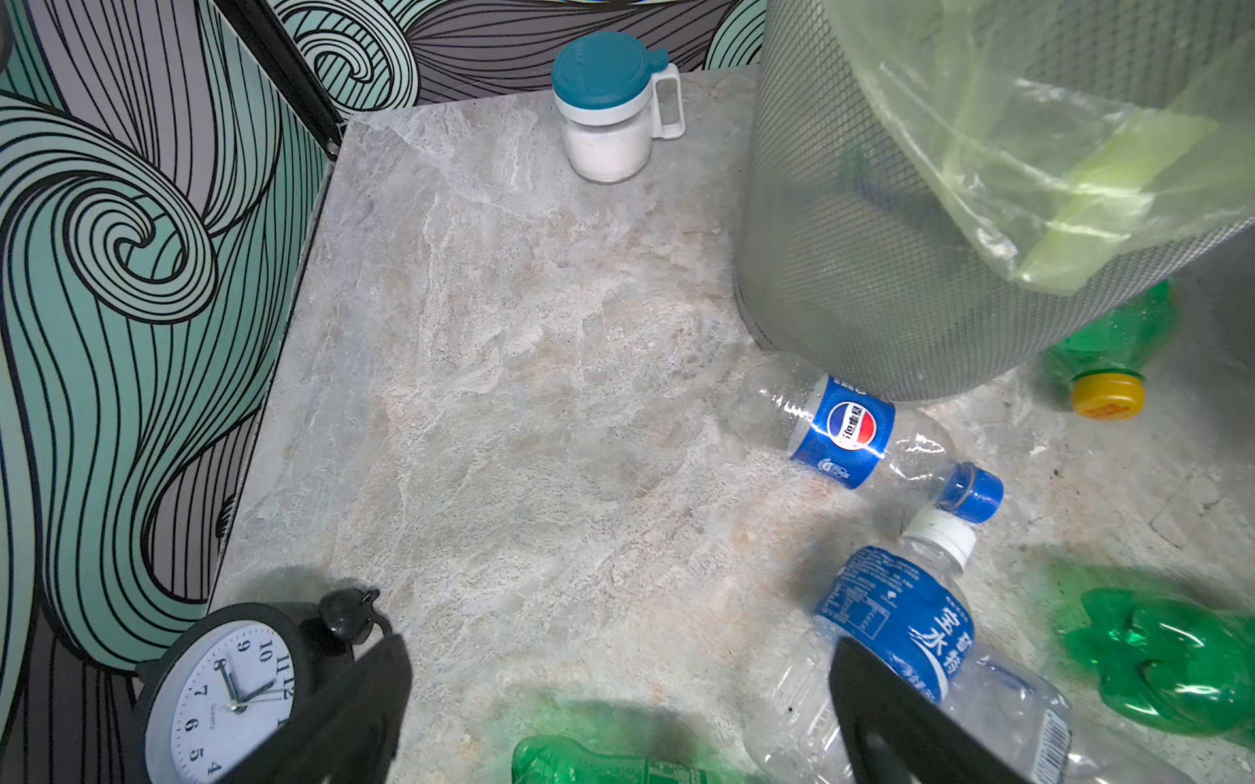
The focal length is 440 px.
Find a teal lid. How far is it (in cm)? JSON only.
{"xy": [603, 66], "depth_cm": 36.4}
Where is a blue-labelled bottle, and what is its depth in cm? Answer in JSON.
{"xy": [882, 447], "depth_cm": 25.4}
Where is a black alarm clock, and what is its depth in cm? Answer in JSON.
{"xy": [255, 657], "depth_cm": 26.1}
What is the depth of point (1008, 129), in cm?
12.7
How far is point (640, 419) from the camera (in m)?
0.332
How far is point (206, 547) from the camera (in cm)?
36.2
